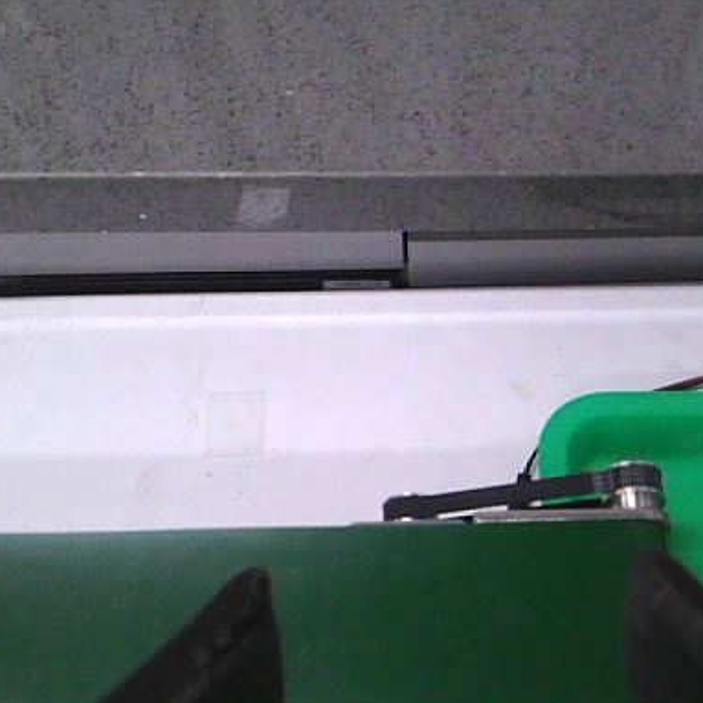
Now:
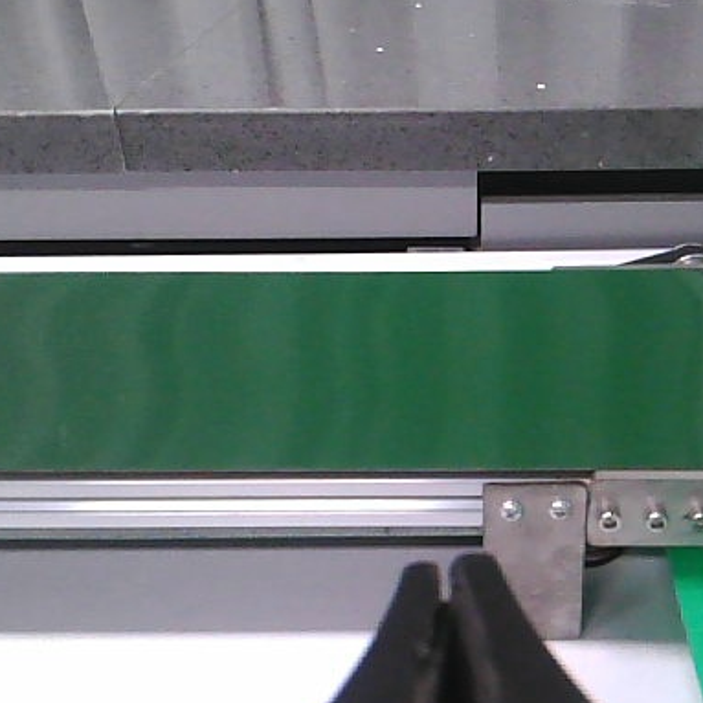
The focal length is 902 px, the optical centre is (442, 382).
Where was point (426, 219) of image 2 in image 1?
[343, 257]
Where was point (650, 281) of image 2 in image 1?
[583, 541]
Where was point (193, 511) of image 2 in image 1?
out of view
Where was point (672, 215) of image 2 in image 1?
[630, 252]
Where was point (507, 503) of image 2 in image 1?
out of view
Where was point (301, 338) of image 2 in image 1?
hidden
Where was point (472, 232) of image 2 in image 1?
[399, 266]
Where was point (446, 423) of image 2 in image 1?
out of view
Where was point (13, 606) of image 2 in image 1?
out of view
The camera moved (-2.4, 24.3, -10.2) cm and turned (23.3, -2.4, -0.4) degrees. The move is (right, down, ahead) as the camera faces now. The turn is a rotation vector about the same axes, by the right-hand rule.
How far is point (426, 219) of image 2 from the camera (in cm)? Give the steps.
Match in image 1: (343, 257)
Lens distortion: small
Without the rotation = (343, 257) rotated by (-23.3, 2.4, 0.4) degrees = (379, 630)
Disparity in y = 630 - 219 = 411 px
Pixels from centre = 630 - 382 = 248 px
Depth = (focal length * move down - pixels from centre * move ahead) / disparity = (902 * 24.3 - 248 * (-10.2)) / 411 = (21918.6 - (-2529.6)) / 411 = 24448.2 / 411 = 59.5 cm
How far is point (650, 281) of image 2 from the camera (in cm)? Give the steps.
Match in image 1: (583, 541)
Lens distortion: small
Without the rotation = (583, 541) rotated by (-23.3, 2.4, 0.4) degrees = (649, 979)
Disparity in y = 979 - 281 = 698 px
Pixels from centre = 979 - 382 = 597 px
Depth = (focal length * move down - pixels from centre * move ahead) / disparity = (902 * 24.3 - 597 * (-10.2)) / 698 = (21918.6 - (-6089.4)) / 698 = 28008 / 698 = 40.1 cm
